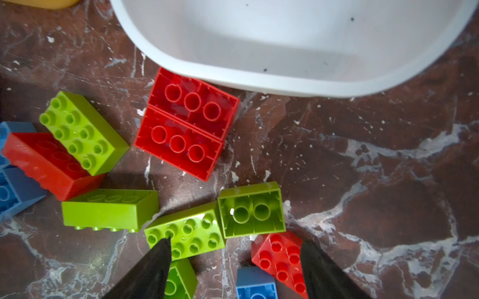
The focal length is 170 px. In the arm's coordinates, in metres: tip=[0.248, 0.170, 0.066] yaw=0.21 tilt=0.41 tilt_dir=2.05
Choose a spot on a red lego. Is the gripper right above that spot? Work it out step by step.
Red lego: at (34, 152)
Going straight down, the gripper lands at: (236, 215)
Error right in the picture ~ -0.161 m
Error up in the picture ~ 0.047 m
Picture right, in the arm's axes = (cos(yaw), sin(yaw)) = (cos(0.21), sin(0.21)) = (0.978, 0.208)
Picture up, in the arm's axes = (-sin(yaw), cos(yaw)) = (-0.208, 0.978)
Move = error right * picture right + error up * picture up = -0.161 * (0.978, 0.208) + 0.047 * (-0.208, 0.978) = (-0.167, 0.012) m
Target = tip + move = (0.248, 0.170) + (-0.167, 0.012) = (0.081, 0.182) m
Length of the move = sqrt((-0.167)**2 + 0.012**2) = 0.167 m
Lined up (within 0.02 m)? 0.167 >= 0.02, so no
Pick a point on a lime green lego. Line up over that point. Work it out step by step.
Lime green lego: at (72, 119)
Going straight down, the gripper lands at: (236, 215)
Error right in the picture ~ -0.136 m
Error up in the picture ~ 0.071 m
Picture right, in the arm's axes = (cos(yaw), sin(yaw)) = (cos(0.21), sin(0.21)) = (0.978, 0.208)
Picture up, in the arm's axes = (-sin(yaw), cos(yaw)) = (-0.208, 0.978)
Move = error right * picture right + error up * picture up = -0.136 * (0.978, 0.208) + 0.071 * (-0.208, 0.978) = (-0.148, 0.041) m
Target = tip + move = (0.248, 0.170) + (-0.148, 0.041) = (0.100, 0.211) m
Length of the move = sqrt((-0.148)**2 + 0.041**2) = 0.154 m
Lined up already (within 0.02 m)? 0.154 >= 0.02, so no
